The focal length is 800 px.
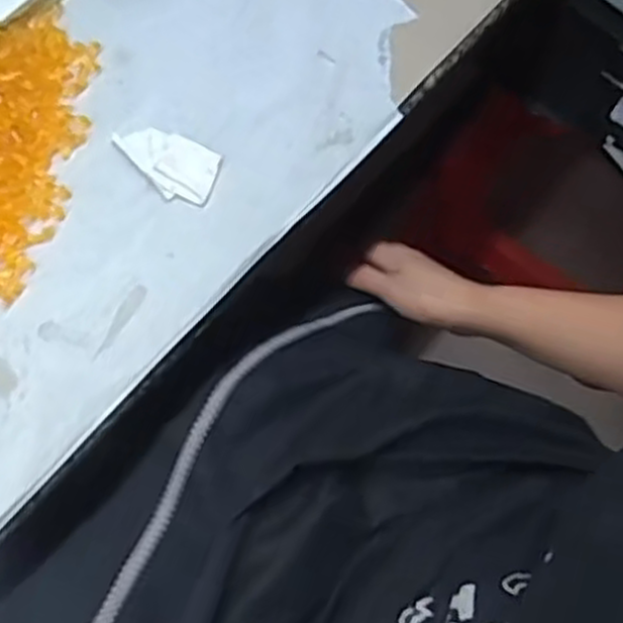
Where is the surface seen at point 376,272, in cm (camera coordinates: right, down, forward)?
(4.9, -3.0, 60.3)

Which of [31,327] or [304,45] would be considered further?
[304,45]

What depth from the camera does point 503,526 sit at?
1.244ft

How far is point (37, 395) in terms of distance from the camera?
0.407 m

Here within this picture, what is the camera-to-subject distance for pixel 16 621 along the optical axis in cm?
42.8

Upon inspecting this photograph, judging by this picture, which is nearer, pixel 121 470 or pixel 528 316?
pixel 121 470

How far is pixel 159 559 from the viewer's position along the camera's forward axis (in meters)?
0.446

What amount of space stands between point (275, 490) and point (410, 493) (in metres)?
0.083

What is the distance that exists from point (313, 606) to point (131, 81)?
1.042 ft

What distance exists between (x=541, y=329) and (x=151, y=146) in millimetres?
280

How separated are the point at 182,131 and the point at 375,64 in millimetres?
127

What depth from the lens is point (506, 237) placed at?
3.380 feet

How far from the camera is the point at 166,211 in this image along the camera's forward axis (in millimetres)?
445

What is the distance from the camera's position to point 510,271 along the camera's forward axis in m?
1.067

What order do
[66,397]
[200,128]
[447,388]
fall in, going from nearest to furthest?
1. [66,397]
2. [200,128]
3. [447,388]

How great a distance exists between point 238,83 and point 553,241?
61.9 cm

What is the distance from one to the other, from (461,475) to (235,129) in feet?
0.801

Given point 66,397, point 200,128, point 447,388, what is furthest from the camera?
point 447,388

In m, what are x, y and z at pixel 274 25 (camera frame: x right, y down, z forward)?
(-0.024, -0.180, 0.497)

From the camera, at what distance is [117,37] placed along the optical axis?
0.482 metres

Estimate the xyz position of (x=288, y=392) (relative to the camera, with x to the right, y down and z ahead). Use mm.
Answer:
(-14, 49, 488)

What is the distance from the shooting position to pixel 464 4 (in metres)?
0.533

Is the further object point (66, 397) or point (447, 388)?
point (447, 388)
